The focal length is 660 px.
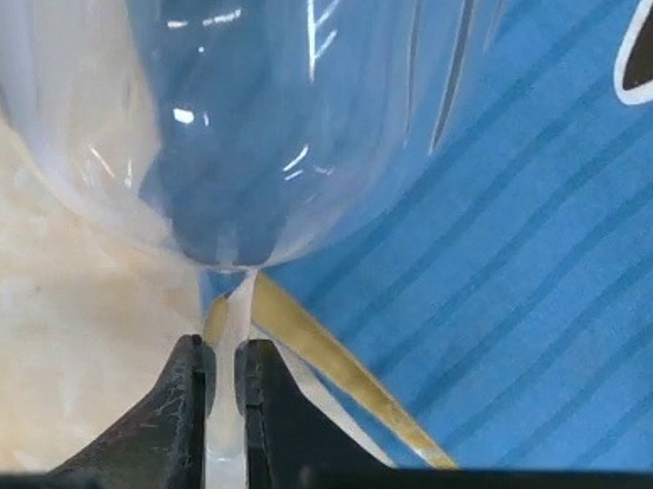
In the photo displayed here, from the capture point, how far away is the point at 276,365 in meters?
0.131

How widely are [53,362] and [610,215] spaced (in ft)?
0.524

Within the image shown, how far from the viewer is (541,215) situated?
14.7 cm

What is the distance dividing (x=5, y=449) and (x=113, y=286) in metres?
0.077

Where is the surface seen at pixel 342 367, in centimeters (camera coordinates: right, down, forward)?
(0.4, 2.9, 15.5)

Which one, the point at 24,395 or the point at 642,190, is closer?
the point at 642,190

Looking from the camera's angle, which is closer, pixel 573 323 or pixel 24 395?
pixel 573 323

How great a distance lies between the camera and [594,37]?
0.461 feet

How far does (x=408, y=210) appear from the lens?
146 millimetres

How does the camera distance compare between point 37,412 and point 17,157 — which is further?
point 37,412

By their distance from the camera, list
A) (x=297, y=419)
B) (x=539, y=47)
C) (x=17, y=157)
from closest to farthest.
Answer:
(x=297, y=419) < (x=539, y=47) < (x=17, y=157)

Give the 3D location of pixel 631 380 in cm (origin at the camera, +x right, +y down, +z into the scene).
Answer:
(6.6, 3.0, 14.9)

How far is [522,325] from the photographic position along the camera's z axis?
5.83 inches

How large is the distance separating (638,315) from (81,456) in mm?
119

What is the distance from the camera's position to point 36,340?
19.7 centimetres

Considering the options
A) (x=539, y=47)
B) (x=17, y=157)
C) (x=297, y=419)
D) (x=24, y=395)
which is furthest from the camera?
(x=24, y=395)

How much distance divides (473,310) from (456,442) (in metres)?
0.031

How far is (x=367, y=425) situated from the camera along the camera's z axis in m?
0.163

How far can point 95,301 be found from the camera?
0.622 ft

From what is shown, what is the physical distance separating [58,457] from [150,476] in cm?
15.2

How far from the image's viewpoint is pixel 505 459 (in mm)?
151

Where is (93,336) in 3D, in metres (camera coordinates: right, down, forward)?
(-0.071, 0.028, 0.193)
